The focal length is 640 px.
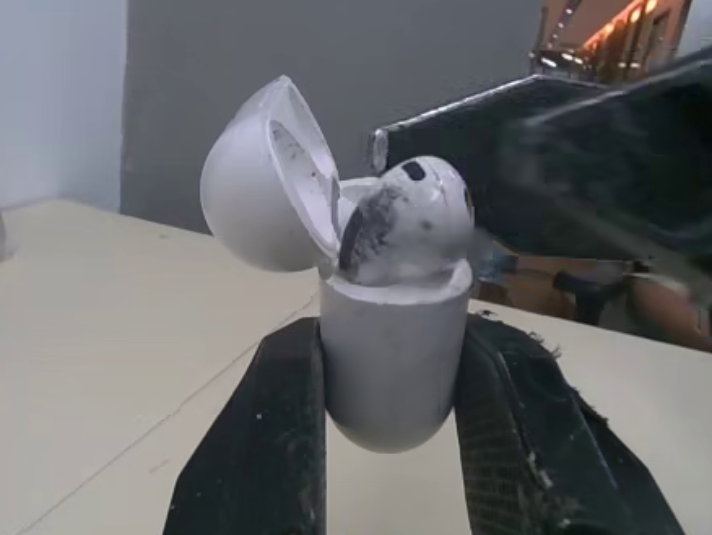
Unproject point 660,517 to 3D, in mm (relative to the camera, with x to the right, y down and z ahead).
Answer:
(29, 24, 60)

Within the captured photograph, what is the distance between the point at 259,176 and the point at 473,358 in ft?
0.115

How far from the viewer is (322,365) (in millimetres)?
86

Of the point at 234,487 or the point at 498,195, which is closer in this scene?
the point at 234,487

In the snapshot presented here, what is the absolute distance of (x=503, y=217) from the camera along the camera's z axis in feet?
0.291

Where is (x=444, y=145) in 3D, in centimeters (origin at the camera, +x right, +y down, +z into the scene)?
(1.3, -1.8, 9.5)

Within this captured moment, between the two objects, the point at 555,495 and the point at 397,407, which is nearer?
the point at 555,495

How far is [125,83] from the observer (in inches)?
34.28

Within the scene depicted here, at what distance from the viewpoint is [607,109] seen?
0.247 ft

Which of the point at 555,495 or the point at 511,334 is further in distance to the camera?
the point at 511,334

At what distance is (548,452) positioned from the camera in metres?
0.063

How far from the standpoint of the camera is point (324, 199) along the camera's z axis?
81 mm

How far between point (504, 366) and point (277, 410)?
27 mm

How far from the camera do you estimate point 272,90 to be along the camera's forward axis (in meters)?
0.083

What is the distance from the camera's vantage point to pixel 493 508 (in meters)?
0.071

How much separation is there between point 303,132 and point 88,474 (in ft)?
0.959

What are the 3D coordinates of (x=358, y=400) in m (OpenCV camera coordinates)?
(0.000, 0.017, 0.083)

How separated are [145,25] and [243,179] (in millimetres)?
872

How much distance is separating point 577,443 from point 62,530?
280 millimetres

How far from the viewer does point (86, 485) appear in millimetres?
309
